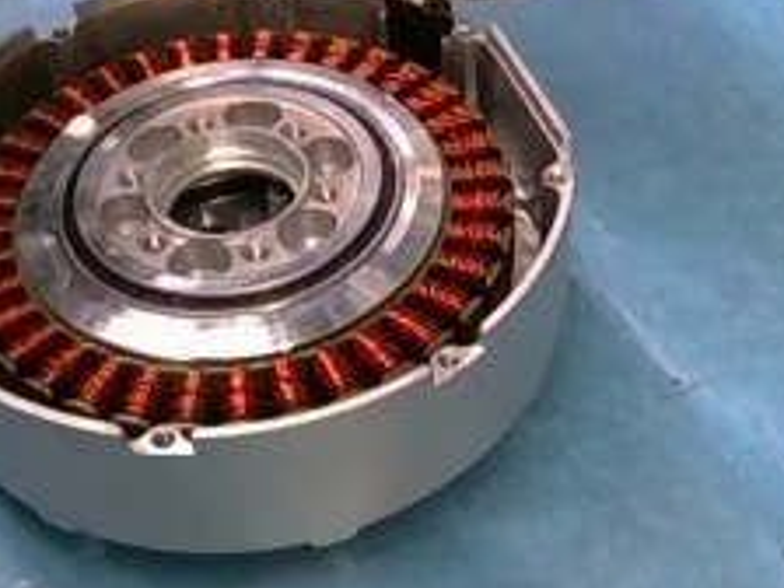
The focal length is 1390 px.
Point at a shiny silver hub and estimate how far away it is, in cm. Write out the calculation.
Location: (239, 208)
Opposite edges: (22, 211), (442, 211)
Size in pixels = 442 − 22 = 420 px
Real size ≈ 5.8 cm
Distance = focal length × real size / size in pixels = 1390 × 5.8 / 420 = 19.2 cm
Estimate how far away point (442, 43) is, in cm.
20.8
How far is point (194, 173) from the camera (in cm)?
19.7
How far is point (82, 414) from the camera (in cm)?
16.8
